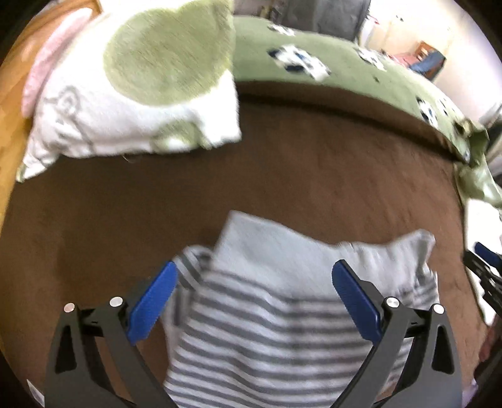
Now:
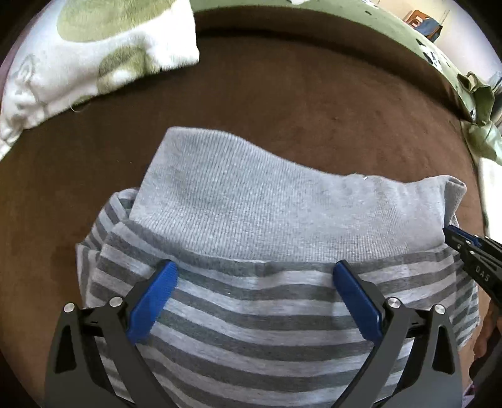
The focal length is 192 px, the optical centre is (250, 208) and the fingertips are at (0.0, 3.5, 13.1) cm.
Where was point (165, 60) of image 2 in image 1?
[215, 138]
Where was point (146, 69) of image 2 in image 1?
[200, 144]
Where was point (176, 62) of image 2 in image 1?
[223, 141]
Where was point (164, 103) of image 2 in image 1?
[211, 175]
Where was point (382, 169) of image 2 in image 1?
[368, 233]
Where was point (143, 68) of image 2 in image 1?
[196, 142]
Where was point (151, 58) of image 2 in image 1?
[204, 135]
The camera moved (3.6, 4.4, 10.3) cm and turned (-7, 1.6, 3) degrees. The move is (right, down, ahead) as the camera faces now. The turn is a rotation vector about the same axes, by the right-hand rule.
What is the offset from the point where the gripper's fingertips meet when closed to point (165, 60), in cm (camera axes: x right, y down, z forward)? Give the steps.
In image 1: (215, 138)
Lens distortion: too large to triangulate
Depth: about 17.3 cm
Right of the camera: about -10.9 cm
Down from the camera: about -19.1 cm
Offset = (right, down, depth) - fingertips = (-10.9, -19.1, 17.3) - (0.0, 3.5, 13.1) = (-10.9, -22.6, 4.2) cm
Is that point where the fingertips would close? no
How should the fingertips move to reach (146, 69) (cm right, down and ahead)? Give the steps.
In image 1: (200, 144)
Lens distortion: too large to triangulate
Depth: about 17.7 cm
Right of the camera: about -13.8 cm
Down from the camera: about -18.4 cm
Offset = (right, down, depth) - fingertips = (-13.8, -18.4, 17.7) - (0.0, 3.5, 13.1) = (-13.8, -21.9, 4.6) cm
Is that point where the fingertips would close? no
